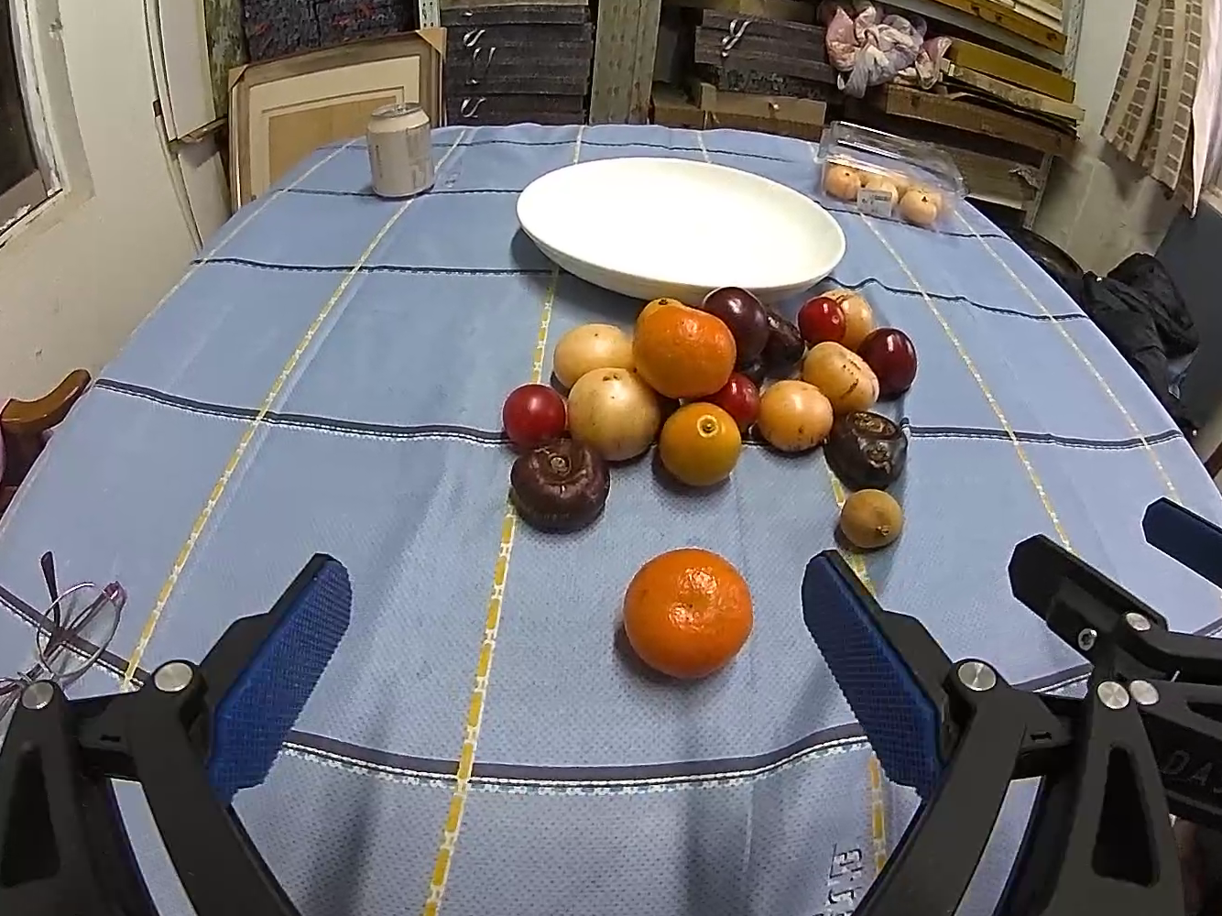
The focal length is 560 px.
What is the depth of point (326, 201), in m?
0.517
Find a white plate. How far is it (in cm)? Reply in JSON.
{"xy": [644, 227], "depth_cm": 45.4}
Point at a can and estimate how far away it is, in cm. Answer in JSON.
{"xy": [399, 132], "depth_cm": 47.5}
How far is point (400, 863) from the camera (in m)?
0.131
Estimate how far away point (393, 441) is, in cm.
27.8
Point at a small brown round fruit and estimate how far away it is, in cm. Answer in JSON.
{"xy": [796, 417], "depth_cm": 26.4}
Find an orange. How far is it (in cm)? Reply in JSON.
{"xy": [690, 612], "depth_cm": 17.3}
